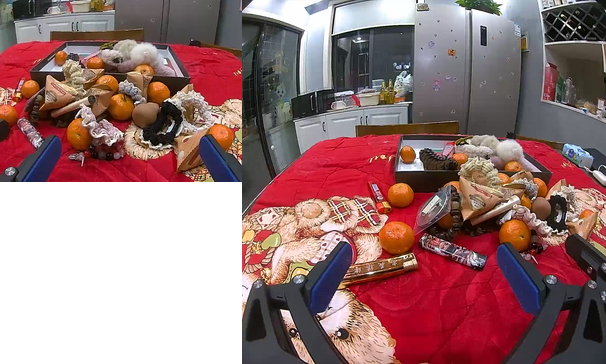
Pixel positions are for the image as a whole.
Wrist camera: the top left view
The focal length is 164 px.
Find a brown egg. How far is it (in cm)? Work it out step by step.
Location: (145, 114)
Endpoints: (132, 119), (160, 109)
Size in pixels = √((160 - 132)² + (119 - 109)²) = 30 px
Real size ≈ 4.3 cm
Distance from the camera = focal length × real size / size in pixels = 164 × 4.3 / 30 = 23.5 cm
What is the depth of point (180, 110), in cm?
21.3
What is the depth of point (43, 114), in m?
0.213
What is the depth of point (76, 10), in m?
1.635
